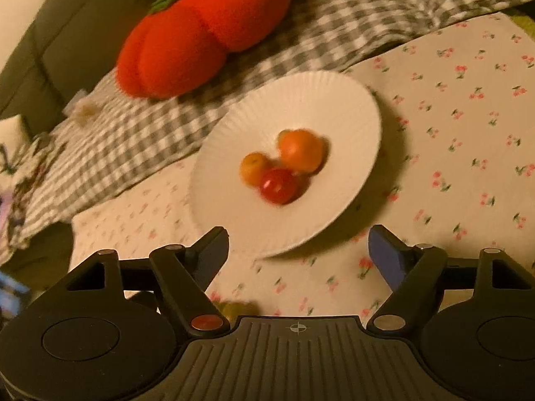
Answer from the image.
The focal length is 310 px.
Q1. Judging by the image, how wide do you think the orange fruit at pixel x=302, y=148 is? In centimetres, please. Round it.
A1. 4 cm

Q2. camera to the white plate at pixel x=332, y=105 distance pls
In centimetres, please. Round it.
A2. 31 cm

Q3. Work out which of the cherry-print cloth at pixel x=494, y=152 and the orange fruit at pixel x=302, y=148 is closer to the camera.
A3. The cherry-print cloth

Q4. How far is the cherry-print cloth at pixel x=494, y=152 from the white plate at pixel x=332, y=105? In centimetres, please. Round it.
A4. 16 cm

